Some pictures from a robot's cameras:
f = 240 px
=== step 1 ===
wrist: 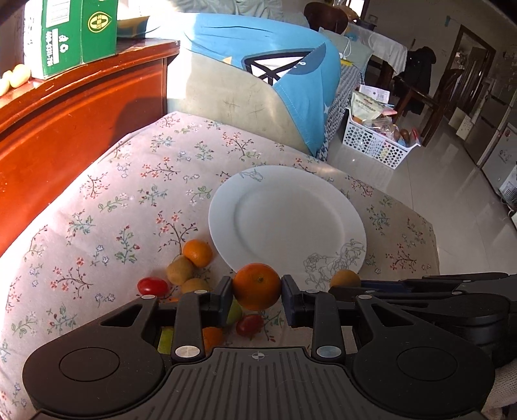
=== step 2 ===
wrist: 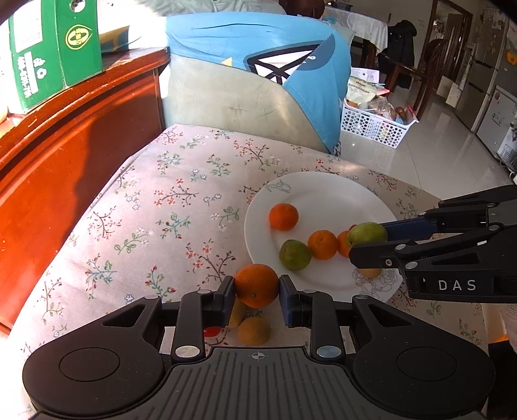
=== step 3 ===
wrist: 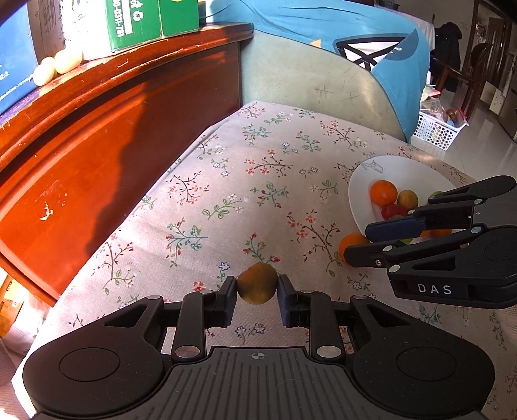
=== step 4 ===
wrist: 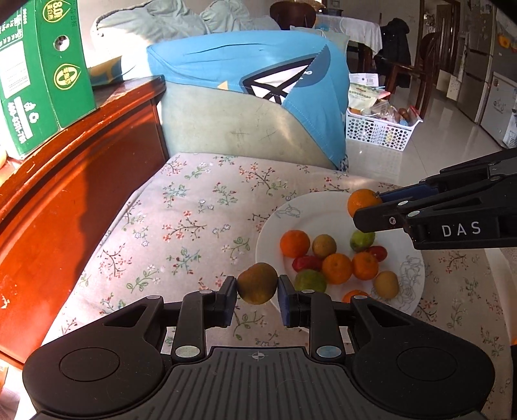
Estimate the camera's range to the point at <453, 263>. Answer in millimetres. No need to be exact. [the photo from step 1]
812
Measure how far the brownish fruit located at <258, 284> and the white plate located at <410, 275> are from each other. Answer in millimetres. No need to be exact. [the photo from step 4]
199
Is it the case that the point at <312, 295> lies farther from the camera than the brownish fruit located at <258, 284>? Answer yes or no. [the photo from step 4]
no
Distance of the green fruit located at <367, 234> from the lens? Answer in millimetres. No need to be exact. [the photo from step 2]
172
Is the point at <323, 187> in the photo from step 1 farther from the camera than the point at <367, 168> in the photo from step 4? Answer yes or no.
no
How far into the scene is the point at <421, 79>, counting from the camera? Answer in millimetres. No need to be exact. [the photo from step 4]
1407
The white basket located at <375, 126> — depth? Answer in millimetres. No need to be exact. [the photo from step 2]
1068
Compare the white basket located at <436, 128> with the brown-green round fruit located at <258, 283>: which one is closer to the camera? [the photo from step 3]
brown-green round fruit
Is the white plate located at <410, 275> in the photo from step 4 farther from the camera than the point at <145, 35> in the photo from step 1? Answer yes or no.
no
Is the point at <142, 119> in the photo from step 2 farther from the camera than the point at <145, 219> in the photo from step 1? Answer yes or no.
yes
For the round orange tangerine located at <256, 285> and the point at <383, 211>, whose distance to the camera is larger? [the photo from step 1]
point at <383, 211>
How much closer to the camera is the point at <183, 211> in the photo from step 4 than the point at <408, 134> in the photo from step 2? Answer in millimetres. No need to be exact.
1023
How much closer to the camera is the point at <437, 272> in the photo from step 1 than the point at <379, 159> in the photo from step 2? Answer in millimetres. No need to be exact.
759
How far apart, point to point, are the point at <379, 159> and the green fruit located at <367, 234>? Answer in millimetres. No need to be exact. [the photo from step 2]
1074
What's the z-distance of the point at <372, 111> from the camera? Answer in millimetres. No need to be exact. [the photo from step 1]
1007
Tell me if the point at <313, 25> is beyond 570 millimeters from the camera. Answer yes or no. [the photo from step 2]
no
